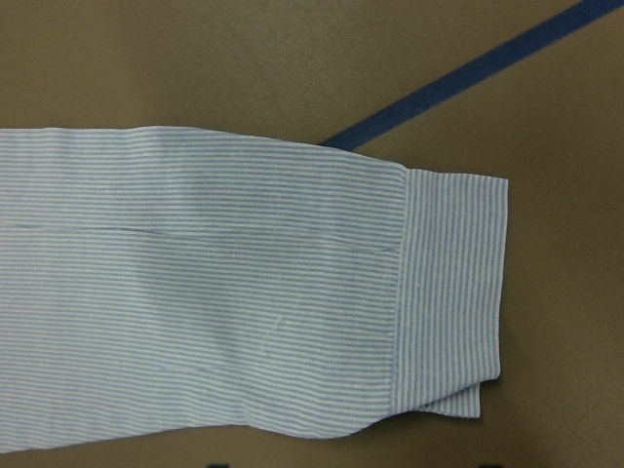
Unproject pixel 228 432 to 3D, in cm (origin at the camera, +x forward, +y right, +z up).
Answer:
(21.6, -4.1, -9.6)

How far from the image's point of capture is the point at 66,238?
23.2 cm

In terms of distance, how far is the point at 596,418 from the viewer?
18.6 cm

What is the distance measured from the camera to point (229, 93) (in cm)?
21.7

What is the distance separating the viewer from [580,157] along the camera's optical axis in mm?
188

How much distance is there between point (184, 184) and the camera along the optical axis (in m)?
0.219

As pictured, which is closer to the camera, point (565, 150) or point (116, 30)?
point (565, 150)

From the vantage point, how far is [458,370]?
7.30 inches

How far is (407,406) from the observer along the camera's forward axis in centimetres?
18.6

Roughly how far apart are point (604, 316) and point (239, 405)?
6.39 inches

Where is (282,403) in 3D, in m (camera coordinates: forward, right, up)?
(0.202, -0.014, -0.077)

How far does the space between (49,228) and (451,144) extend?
0.205 metres

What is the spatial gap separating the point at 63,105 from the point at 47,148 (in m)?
0.024

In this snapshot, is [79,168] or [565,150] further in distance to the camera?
[79,168]

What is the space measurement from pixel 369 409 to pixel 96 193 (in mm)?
168

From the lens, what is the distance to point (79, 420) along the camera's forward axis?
9.09 inches

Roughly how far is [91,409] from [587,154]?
0.859ft

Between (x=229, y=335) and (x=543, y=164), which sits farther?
(x=229, y=335)

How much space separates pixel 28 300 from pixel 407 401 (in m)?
0.198

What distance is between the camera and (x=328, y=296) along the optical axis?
0.658 ft

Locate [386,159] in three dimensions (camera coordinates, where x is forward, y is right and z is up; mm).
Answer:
(203, 33, 33)
